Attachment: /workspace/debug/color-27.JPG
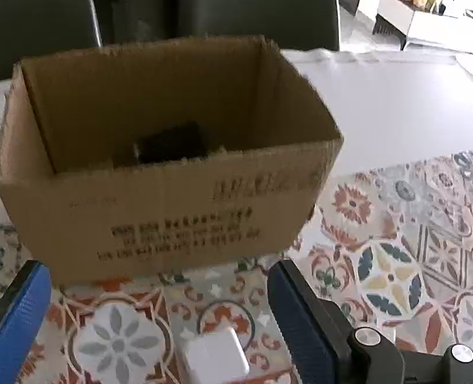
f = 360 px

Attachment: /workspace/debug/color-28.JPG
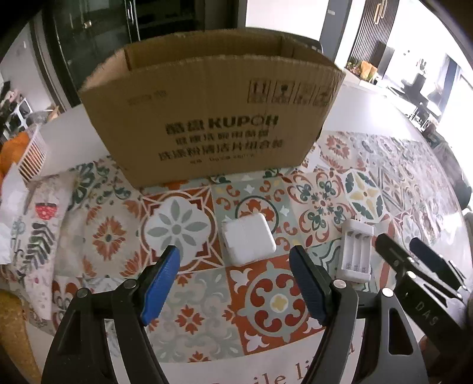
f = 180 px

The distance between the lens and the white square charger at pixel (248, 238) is seventeen centimetres.
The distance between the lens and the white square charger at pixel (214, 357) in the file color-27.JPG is twenty-five centimetres.
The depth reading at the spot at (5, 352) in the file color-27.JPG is seven centimetres.
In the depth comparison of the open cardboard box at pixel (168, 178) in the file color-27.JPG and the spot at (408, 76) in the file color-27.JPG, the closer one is the open cardboard box at pixel (168, 178) in the file color-27.JPG.
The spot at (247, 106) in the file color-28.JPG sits fourteen centimetres from the camera.
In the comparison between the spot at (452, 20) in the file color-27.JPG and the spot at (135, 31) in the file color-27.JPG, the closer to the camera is the spot at (135, 31) in the file color-27.JPG.
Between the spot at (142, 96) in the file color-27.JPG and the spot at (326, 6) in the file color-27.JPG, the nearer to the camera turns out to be the spot at (142, 96) in the file color-27.JPG.
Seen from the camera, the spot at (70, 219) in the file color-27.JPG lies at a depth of twenty-two centimetres.
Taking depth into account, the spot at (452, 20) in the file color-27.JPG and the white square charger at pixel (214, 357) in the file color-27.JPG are two hundred ninety-nine centimetres apart.
